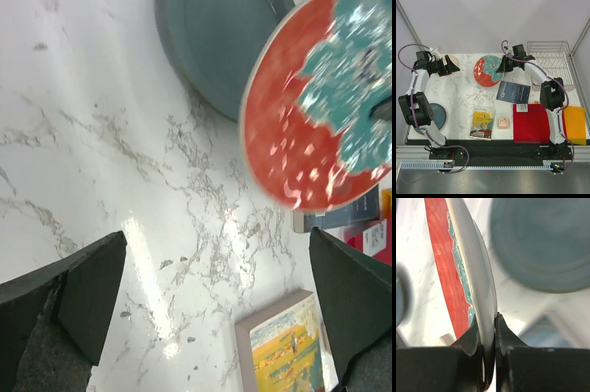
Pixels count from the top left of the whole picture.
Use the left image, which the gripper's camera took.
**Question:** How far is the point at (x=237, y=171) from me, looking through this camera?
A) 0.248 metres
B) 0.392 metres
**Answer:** B)

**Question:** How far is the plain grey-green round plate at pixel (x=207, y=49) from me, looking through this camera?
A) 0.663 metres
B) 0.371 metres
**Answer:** B)

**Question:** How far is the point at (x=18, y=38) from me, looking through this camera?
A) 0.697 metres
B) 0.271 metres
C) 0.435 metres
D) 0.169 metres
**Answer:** B)

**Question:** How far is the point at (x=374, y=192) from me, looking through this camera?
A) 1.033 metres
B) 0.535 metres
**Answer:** B)

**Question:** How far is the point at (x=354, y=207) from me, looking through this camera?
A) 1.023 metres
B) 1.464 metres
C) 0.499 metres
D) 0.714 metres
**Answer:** C)

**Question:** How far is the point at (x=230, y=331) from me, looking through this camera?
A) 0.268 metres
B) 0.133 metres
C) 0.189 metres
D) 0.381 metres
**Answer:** D)

